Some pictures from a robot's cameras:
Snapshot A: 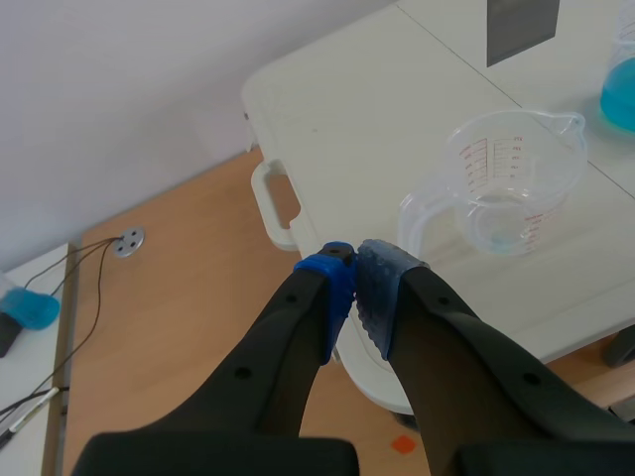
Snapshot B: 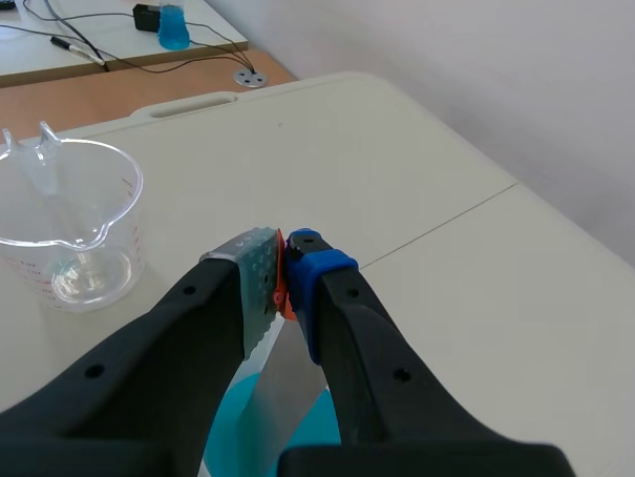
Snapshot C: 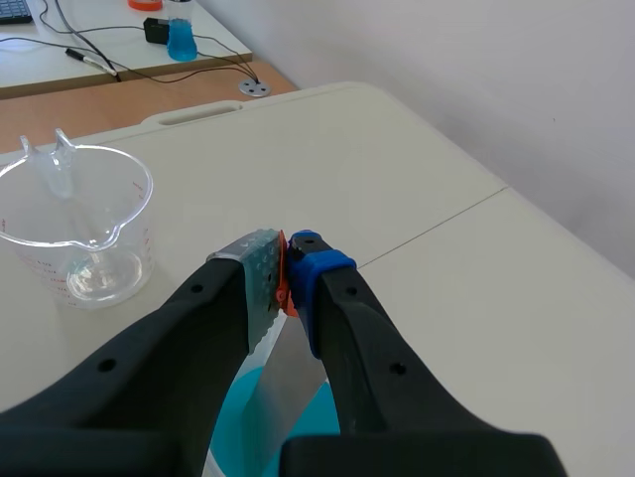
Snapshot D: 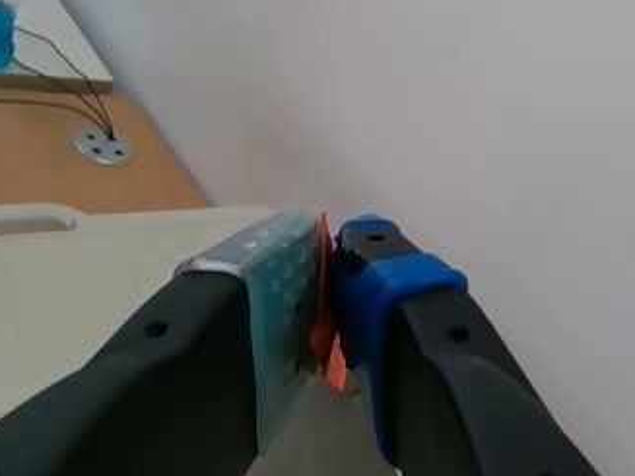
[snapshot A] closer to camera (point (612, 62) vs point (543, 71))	point (612, 62)
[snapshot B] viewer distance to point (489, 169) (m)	0.466
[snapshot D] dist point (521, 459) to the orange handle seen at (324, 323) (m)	0.064
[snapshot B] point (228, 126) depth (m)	0.438
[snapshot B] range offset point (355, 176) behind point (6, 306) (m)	0.147
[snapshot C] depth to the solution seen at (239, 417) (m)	0.220
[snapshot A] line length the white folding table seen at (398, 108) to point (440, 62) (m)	0.089
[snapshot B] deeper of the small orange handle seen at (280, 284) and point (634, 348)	point (634, 348)
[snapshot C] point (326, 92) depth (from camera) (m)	0.527
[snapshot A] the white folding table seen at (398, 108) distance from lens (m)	0.460
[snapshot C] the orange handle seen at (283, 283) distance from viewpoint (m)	0.126
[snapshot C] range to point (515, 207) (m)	0.438
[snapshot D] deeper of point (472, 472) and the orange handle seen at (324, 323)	orange handle seen at (324, 323)
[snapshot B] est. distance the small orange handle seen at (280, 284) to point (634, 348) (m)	0.354
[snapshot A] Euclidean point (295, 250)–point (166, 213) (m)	0.502
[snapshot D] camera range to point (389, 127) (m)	0.809
